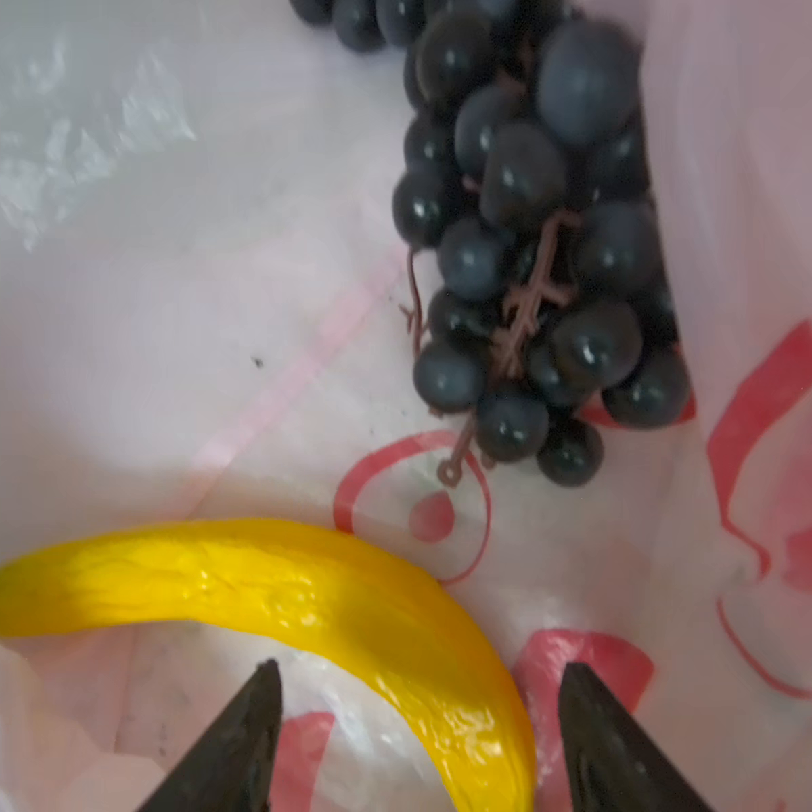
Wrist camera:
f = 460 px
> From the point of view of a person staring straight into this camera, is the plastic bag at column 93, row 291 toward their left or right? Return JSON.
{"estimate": "right"}
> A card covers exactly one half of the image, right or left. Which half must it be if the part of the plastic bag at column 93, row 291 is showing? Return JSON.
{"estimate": "right"}
